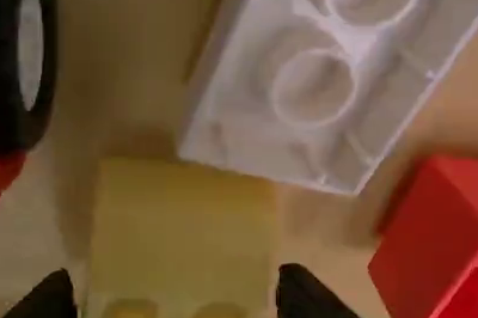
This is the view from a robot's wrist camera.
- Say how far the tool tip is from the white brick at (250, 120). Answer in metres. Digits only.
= 0.042
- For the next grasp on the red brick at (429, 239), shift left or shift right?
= right
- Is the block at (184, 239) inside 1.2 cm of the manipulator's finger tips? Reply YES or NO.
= NO
